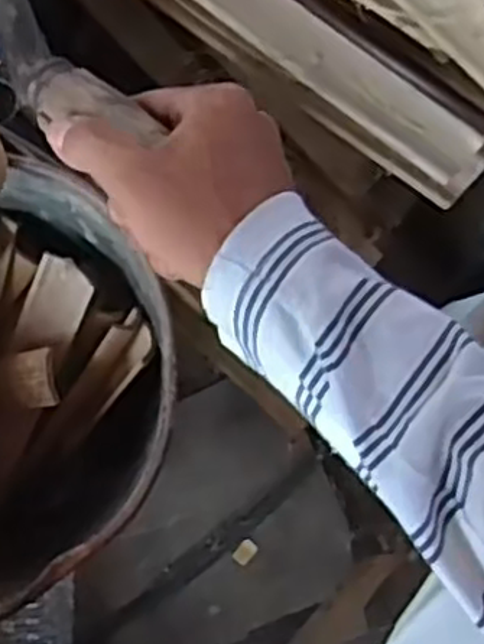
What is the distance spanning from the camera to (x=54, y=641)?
2.732 feet

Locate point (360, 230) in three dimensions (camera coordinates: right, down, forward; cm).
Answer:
(10.2, -7.9, 81.1)

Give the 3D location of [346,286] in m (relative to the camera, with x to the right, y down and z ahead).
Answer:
(0.039, -0.013, 0.354)

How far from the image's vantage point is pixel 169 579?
88.6cm

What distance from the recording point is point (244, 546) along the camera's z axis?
0.90 metres

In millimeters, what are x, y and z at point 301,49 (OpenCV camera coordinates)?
(42, -198, 687)

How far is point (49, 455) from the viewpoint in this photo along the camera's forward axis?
747mm

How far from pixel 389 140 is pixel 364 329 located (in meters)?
0.36

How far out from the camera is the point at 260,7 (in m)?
0.69

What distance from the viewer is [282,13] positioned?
69.0 centimetres

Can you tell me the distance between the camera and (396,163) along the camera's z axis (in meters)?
0.70

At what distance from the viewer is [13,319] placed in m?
0.70

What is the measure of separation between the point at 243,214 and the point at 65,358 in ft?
1.12

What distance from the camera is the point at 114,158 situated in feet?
1.24

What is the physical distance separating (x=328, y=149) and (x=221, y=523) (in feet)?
1.23

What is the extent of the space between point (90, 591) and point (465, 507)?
583 mm
